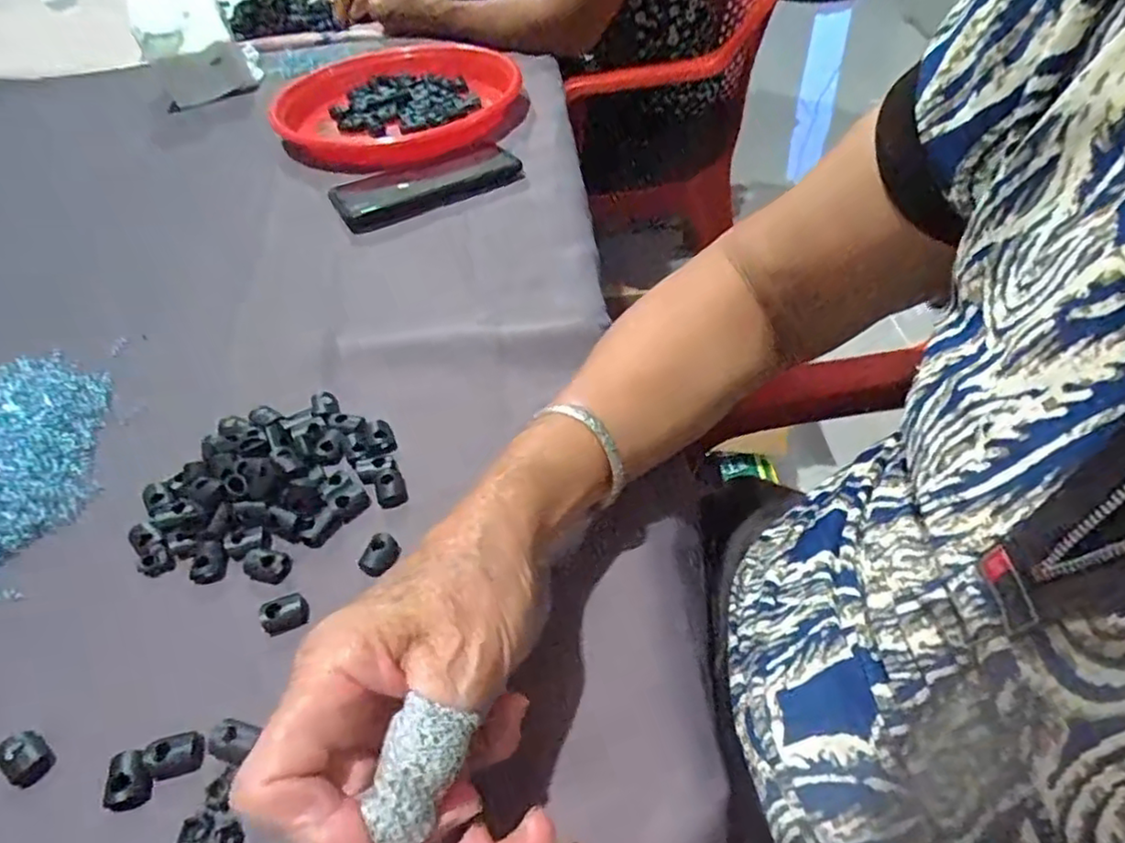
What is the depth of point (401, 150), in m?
0.670
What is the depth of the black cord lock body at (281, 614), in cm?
31.9
